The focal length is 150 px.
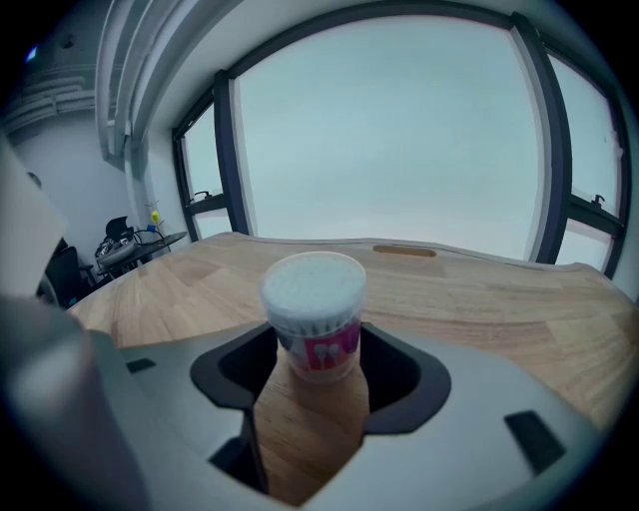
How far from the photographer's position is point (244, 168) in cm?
84.7

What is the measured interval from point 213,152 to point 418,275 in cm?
141.4

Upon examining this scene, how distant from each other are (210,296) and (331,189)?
0.650m

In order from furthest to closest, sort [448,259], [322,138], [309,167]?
[309,167] > [322,138] > [448,259]

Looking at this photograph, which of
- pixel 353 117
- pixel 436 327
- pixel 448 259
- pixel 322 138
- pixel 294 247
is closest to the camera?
pixel 436 327

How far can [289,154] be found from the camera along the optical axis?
2.287ft

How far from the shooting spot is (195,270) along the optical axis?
0.273 m

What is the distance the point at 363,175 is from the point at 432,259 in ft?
1.653

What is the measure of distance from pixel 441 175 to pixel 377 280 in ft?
1.918

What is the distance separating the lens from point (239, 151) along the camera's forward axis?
80.5cm

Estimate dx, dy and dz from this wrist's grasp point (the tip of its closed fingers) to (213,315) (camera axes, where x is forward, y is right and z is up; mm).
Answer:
(49, -121, -27)

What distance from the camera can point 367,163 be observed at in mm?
566

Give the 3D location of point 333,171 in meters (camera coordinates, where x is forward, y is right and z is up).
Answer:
(0.641, 0.078, 0.366)

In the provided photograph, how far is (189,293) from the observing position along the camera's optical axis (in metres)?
0.198

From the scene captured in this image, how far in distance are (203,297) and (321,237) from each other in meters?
0.669

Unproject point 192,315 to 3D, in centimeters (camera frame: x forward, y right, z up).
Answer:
(15.3, -16.2, -8.5)

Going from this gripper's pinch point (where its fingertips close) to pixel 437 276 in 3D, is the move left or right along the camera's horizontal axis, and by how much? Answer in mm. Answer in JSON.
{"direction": "right", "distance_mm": 180}

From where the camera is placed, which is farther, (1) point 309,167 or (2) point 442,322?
(1) point 309,167

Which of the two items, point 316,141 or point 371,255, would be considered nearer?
point 371,255

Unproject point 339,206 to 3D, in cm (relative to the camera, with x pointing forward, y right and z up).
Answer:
(69.7, 11.0, 21.4)

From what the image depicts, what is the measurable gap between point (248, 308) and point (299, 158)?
745 millimetres

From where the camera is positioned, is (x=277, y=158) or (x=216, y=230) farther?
(x=216, y=230)

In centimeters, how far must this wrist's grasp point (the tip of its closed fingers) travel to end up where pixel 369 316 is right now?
7.4

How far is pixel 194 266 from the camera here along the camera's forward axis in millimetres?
291

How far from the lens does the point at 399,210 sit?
0.583 meters

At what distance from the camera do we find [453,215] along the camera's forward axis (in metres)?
0.482

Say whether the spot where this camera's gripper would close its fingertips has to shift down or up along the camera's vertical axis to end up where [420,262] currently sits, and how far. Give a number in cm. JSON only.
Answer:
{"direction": "up", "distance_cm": 3.3}
